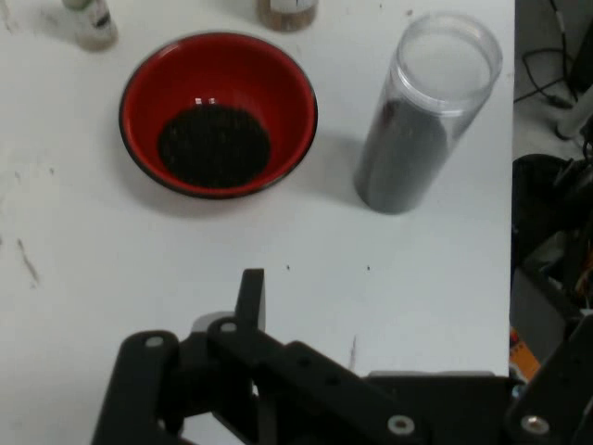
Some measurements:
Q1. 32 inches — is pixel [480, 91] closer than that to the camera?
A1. Yep.

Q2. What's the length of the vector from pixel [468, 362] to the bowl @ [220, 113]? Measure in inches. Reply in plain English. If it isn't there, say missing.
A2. That's roughly 11.7 inches.

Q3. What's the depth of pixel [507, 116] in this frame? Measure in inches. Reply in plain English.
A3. Looks like 20.8 inches.

